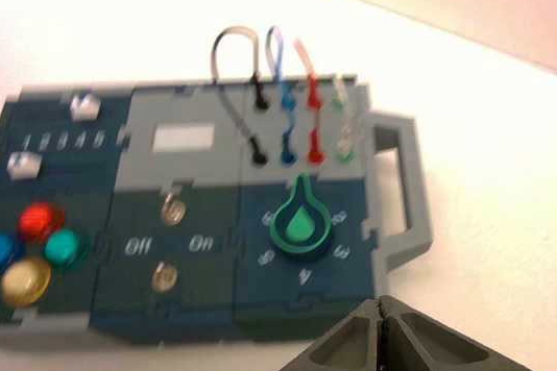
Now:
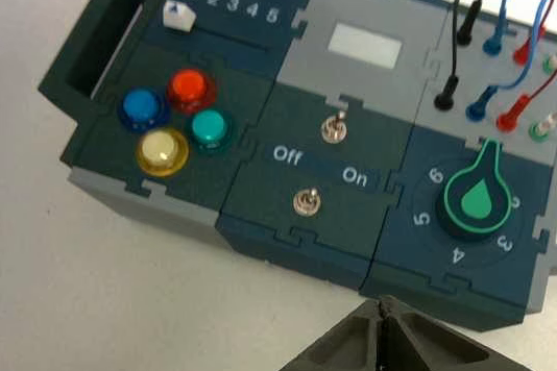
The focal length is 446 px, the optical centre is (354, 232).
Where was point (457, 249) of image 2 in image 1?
[303, 271]
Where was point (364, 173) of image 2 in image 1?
[209, 236]
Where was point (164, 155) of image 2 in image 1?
[27, 284]
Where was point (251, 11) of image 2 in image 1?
[79, 144]
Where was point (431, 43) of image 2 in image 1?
[237, 116]
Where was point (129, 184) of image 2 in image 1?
[1, 319]
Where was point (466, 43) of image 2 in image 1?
[266, 107]
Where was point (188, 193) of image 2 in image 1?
[57, 307]
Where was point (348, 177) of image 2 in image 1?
[195, 245]
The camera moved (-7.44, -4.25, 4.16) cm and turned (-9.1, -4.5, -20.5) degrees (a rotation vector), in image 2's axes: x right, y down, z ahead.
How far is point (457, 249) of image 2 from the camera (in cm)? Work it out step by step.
Same point in image 1: (303, 271)
Lens distortion: small
With the camera's turn undone = (303, 271) rotated by (9.1, 4.5, 20.5) degrees = (340, 187)
Parallax in x = 340 - 457 = -117 px
Pixels from centre = 340 - 354 = -14 px
Depth = (focal length · move right - pixels from centre · move ahead) / parallax = (446 · (-7.44) - (-14) · 4.16) / (-117) = (-3318.24 - (-58.24)) / (-117) = -3260 / (-117) = 27.9 cm
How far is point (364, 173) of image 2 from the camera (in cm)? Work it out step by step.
Same point in image 1: (209, 236)
Lens distortion: small
With the camera's turn undone = (209, 236) rotated by (9.1, 4.5, 20.5) degrees = (264, 122)
Parallax in x = 264 - 364 = -100 px
Pixels from centre = 264 - 354 = -90 px
Depth = (focal length · move right - pixels from centre · move ahead) / parallax = (446 · (-7.44) - (-90) · 4.16) / (-100) = (-3318.24 - (-374.4)) / (-100) = -2943.84 / (-100) = 29.4 cm
